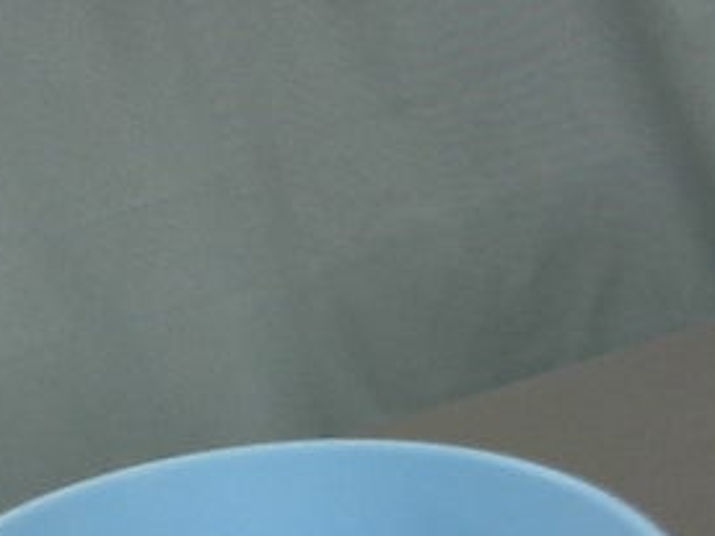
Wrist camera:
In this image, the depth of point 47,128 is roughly 41.2 inches.
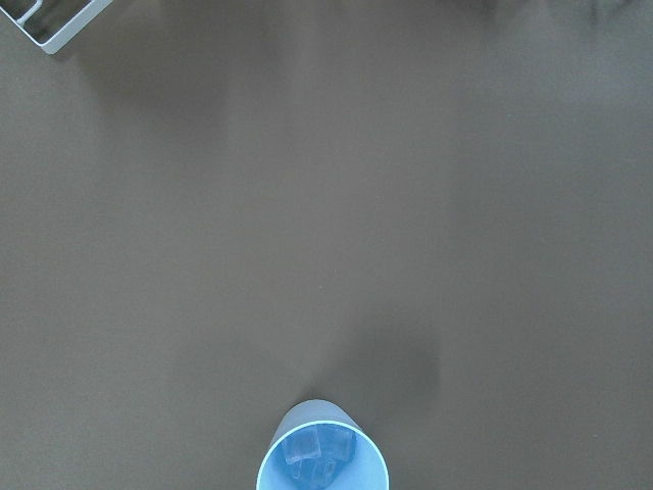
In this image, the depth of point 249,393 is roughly 13.8 inches.
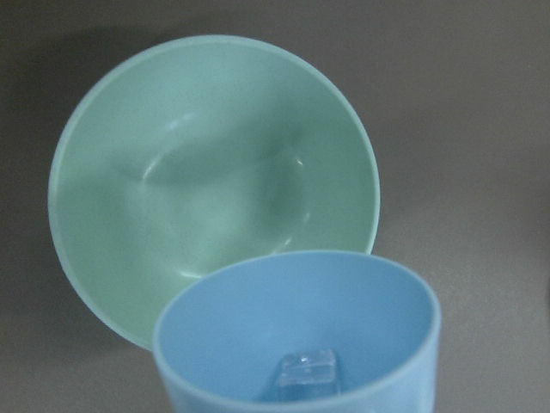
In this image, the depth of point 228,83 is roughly 8.1 inches.
